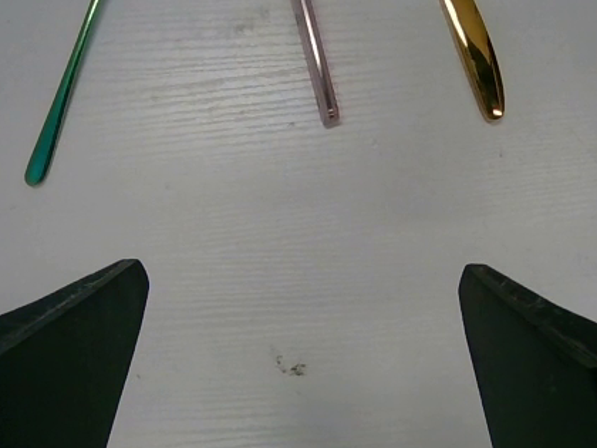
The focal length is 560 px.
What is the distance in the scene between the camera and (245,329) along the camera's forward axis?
295 millimetres

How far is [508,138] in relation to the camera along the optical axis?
0.289m

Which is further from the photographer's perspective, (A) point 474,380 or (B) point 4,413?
(A) point 474,380

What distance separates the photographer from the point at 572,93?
0.944 ft

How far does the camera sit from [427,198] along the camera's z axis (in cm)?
29.1

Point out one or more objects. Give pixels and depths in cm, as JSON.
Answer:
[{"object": "pink handle", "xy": [303, 19], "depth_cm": 29.6}, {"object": "teal fork", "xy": [88, 23], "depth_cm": 30.3}]

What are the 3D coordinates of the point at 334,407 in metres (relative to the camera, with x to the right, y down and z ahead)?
(0.019, 0.095, 0.291)

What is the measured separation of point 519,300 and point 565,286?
200 millimetres

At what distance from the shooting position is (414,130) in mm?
292

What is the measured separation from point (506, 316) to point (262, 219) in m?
0.194

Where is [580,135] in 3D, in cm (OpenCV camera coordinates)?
(15.0, -4.7, 28.7)

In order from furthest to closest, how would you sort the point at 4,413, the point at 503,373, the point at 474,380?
1. the point at 474,380
2. the point at 503,373
3. the point at 4,413

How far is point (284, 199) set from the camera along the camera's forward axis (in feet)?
0.969

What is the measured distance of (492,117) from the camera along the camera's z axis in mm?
288

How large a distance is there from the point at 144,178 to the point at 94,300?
0.188 metres

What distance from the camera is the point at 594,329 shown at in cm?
9.5

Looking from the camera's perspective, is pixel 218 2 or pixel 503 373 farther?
pixel 218 2

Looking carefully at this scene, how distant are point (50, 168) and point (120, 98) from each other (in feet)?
0.174
